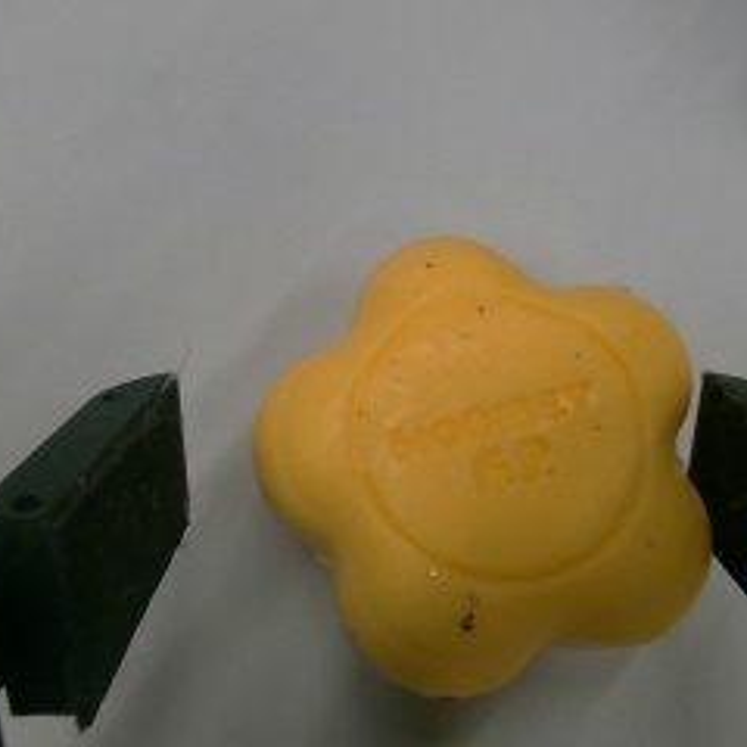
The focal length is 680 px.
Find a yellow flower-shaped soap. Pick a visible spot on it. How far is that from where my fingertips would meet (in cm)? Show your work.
Where the fingertips would meet: at (425, 412), depth ≈ 11.2 cm
Yellow flower-shaped soap: at (477, 468), depth ≈ 8.5 cm
Forward = object depth - fingertip depth = 8.5 - 11.2 = -2.7 cm
Right of the fingertips ≈ 0.4 cm
Down from the fingertips ≈ 0.5 cm
Straight-line distance = √(forward² + right² + down²) = √((-2.7)² + 0.4² + 0.5²) = 2.8 cm
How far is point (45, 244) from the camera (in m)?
0.134
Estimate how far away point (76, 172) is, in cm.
14.0
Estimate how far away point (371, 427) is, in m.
0.086
